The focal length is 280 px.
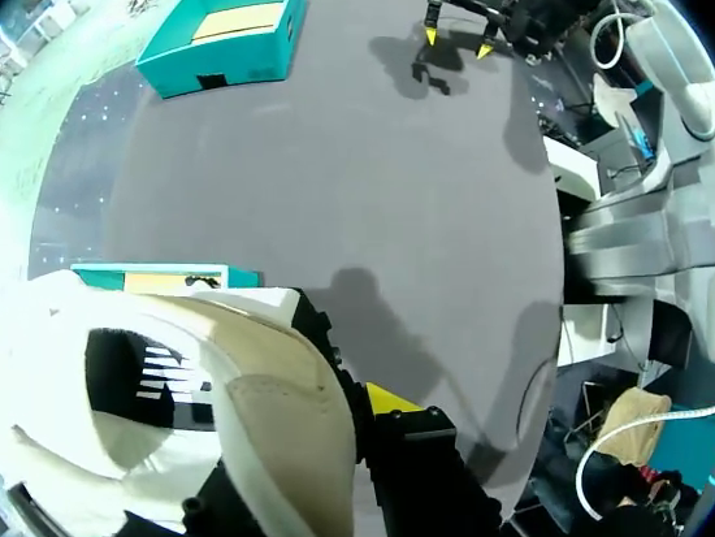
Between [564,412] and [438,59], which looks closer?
[438,59]

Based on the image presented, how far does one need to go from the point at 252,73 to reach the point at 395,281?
491mm

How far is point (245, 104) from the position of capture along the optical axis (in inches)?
17.31

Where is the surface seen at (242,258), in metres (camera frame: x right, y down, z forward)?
(-0.185, -0.018, 0.418)

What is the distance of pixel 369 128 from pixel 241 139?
236 millimetres

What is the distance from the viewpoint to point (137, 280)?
0.385 m

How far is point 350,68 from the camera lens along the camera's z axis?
1.547 feet

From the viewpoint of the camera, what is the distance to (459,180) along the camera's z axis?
0.473 meters

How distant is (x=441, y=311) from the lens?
0.448 metres

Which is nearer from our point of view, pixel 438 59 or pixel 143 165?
pixel 143 165

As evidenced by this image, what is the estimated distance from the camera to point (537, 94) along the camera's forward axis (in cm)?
143.8

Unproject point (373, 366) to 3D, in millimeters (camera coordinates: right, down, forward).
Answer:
(27, 158, 428)

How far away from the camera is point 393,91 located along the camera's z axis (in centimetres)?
47.6

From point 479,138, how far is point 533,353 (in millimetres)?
456

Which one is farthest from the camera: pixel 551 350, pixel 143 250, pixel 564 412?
pixel 564 412

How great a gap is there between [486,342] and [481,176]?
317 mm

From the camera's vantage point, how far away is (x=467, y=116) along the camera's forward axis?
1.612 ft

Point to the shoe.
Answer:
(251, 423)
